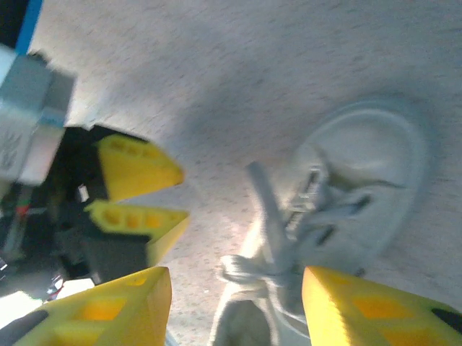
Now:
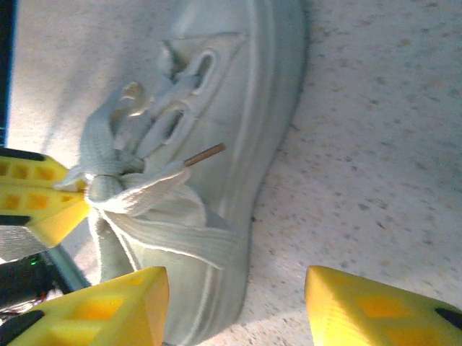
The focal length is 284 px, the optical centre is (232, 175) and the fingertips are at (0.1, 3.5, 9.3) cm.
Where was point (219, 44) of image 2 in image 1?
[380, 190]
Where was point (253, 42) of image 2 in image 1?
[410, 196]
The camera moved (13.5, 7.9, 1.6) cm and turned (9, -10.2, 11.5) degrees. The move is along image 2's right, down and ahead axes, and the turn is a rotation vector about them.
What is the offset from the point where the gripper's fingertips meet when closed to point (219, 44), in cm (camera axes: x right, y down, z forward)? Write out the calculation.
In image 1: (380, 190)
Lens distortion: small
Without the rotation = (380, 190) rotated by (-9, 10.2, -11.5) degrees = (459, 200)
Shift in x = 459 - 219 = 240 px
Pixels from centre = 459 - 232 = 227 px
Depth = (focal length × move right - pixels from centre × move ahead) / shift = (284 × 13.5 - 227 × 1.6) / 240 = (3834 - 363.2) / 240 = 3470.8 / 240 = 14.5 cm
Right of the camera = (x - centre x) × depth / focal length = (219 - 232) × 14.5 / 284 = -0.7 cm
Down from the camera = (y - centre y) × depth / focal length = (44 - 175) × 14.5 / 284 = -6.7 cm
Offset = (right, down, depth) - fingertips = (-0.7, -6.7, 14.5) - (0.1, 3.5, 9.3) = (-0.8, -10.2, 5.2) cm
Is that point where the fingertips would close? no
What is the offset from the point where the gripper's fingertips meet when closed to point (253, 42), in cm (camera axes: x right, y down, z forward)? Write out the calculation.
In image 1: (410, 196)
Lens distortion: small
Without the rotation = (410, 196) rotated by (-9, 10.2, -11.5) degrees = (499, 200)
Shift in x = 499 - 253 = 246 px
Pixels from centre = 499 - 232 = 267 px
Depth = (focal length × move right - pixels from centre × move ahead) / shift = (284 × 13.5 - 267 × 1.6) / 246 = (3834 - 427.2) / 246 = 3406.8 / 246 = 13.8 cm
Right of the camera ≈ 1.1 cm
Down from the camera ≈ -6.6 cm
Offset = (right, down, depth) - fingertips = (1.1, -6.6, 13.8) - (0.1, 3.5, 9.3) = (1.0, -10.1, 4.5) cm
Is that point where the fingertips would close? no
